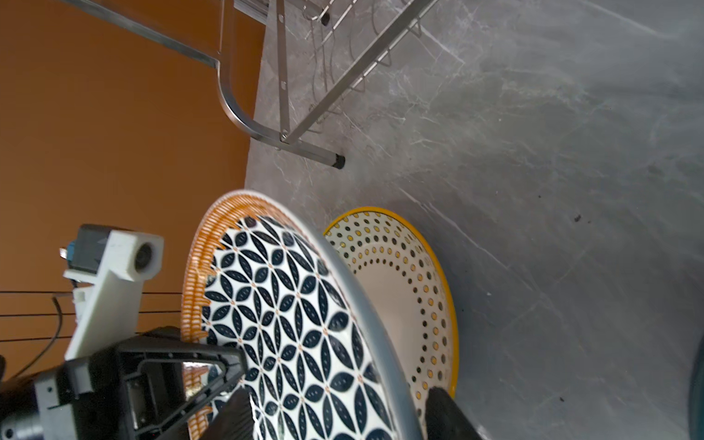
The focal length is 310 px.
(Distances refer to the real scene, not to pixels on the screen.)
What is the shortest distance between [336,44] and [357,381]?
1.401 feet

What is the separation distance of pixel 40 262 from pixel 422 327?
0.624m

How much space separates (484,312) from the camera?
228 mm

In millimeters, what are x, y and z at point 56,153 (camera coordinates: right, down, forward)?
(-499, -105, 511)

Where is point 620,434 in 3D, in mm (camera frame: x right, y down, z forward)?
(141, 105, 164)

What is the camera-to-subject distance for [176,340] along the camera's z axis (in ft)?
0.705

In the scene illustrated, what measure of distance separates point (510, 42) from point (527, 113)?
59 millimetres

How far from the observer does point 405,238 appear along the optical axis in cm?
27.1

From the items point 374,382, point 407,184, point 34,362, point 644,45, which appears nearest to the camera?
point 374,382

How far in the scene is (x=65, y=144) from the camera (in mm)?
518

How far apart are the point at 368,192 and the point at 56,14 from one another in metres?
0.614

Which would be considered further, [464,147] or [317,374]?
[464,147]

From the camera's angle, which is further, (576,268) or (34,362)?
(34,362)

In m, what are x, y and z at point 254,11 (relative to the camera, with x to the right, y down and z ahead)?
(-0.226, -0.448, 0.717)

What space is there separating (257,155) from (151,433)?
496 mm

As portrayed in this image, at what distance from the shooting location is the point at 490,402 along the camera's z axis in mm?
215

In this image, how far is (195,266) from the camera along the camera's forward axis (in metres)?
0.194

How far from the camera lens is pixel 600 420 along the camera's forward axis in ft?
0.562

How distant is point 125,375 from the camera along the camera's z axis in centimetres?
18.8

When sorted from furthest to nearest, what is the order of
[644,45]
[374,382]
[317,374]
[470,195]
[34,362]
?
[34,362], [470,195], [644,45], [317,374], [374,382]

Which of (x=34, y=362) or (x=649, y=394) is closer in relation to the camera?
(x=649, y=394)

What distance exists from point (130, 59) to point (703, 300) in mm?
785

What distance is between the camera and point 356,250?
33.1 centimetres
